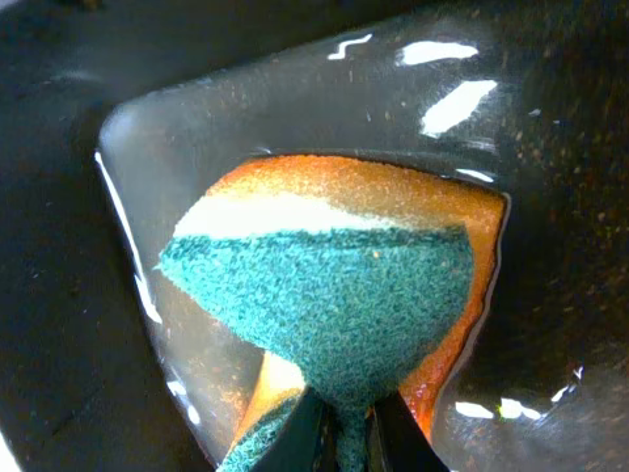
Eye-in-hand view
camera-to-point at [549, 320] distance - 3.1 in
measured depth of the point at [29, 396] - 3.8 in
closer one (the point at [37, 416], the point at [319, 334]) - the point at [319, 334]
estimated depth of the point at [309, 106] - 3.2 in
